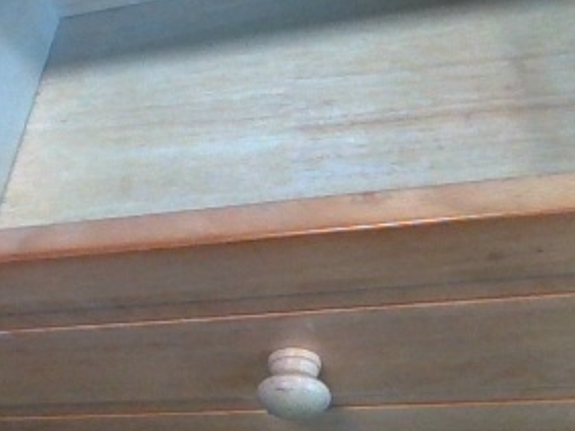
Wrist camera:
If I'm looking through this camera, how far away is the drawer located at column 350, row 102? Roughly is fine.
The drawer located at column 350, row 102 sits about 408 millimeters away.
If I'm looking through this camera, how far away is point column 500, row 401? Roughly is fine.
Point column 500, row 401 sits about 298 millimeters away.
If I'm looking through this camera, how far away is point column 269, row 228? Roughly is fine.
Point column 269, row 228 sits about 228 millimeters away.
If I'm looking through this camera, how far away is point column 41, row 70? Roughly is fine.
Point column 41, row 70 sits about 472 millimeters away.
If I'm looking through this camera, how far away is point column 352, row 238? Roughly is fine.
Point column 352, row 238 sits about 227 millimeters away.
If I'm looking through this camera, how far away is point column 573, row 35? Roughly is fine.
Point column 573, row 35 sits about 405 millimeters away.
